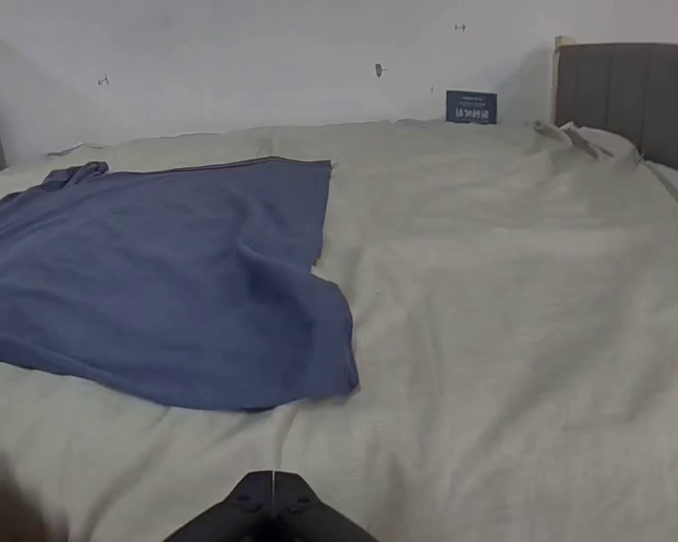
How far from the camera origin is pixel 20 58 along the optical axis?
41.78 inches

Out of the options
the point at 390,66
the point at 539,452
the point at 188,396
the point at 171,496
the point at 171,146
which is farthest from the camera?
the point at 390,66

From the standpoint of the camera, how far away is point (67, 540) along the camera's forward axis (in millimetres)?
109

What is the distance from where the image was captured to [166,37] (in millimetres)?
1090

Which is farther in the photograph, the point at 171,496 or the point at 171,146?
the point at 171,146

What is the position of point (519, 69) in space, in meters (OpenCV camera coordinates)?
(0.622, -0.673, 1.125)

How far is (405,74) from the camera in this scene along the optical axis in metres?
1.159

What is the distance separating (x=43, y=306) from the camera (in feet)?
0.800

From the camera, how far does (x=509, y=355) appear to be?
0.212 metres

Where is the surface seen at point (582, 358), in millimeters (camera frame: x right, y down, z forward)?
(149, 49, 205)

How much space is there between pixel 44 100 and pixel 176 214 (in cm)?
138.5

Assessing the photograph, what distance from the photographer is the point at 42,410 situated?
165 mm

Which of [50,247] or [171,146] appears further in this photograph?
[171,146]

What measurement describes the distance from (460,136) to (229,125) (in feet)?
2.546

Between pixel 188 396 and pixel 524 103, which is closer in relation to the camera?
pixel 188 396

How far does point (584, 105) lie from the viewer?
0.886 meters

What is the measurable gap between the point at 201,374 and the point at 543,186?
1.644 feet

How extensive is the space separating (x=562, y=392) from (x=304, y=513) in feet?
0.558

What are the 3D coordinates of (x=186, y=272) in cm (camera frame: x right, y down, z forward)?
(-12.3, 0.0, 29.8)

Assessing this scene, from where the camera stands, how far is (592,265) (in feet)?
0.992

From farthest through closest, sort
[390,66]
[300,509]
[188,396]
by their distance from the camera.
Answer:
[390,66] > [188,396] > [300,509]

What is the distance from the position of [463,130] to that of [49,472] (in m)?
1.052

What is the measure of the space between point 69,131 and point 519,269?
63.67 inches
